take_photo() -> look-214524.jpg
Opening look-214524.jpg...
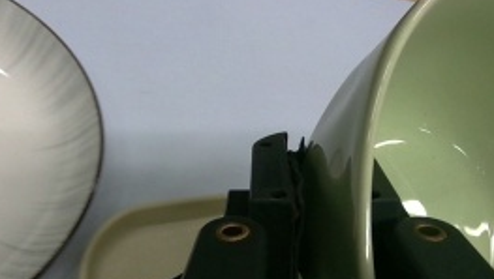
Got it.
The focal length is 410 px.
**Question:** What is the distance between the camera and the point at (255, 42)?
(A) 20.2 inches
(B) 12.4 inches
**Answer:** B

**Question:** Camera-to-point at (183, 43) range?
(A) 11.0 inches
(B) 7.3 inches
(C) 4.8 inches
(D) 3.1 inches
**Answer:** A

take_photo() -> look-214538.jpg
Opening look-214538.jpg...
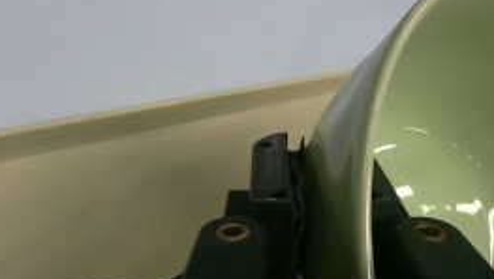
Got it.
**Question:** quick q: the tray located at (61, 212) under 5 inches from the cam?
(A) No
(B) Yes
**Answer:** A

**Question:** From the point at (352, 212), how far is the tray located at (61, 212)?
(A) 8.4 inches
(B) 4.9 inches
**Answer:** B

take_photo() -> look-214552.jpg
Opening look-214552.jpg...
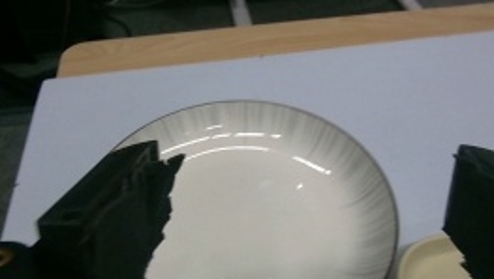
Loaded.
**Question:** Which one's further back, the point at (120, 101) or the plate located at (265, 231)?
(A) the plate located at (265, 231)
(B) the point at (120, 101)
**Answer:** B

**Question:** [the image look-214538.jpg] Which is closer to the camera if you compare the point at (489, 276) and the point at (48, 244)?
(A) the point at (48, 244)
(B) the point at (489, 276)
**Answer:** B

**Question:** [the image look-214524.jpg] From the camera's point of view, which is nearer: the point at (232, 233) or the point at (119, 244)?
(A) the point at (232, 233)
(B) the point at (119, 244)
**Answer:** A

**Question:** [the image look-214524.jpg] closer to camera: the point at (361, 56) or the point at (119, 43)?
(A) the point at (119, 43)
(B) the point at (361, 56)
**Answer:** A

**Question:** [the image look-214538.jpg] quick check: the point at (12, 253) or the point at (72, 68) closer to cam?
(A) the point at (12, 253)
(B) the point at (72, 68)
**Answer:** A

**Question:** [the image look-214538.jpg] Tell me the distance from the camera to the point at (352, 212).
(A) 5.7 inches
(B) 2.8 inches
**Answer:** B

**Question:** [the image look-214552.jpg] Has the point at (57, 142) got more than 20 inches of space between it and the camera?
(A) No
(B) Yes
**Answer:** A

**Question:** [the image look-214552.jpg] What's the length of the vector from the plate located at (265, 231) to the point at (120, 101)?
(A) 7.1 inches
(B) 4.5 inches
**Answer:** A

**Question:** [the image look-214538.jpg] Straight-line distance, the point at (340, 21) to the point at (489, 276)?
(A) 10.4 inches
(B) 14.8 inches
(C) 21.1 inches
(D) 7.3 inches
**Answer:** A

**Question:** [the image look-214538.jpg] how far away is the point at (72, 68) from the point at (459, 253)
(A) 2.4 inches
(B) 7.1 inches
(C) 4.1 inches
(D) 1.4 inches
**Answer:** B

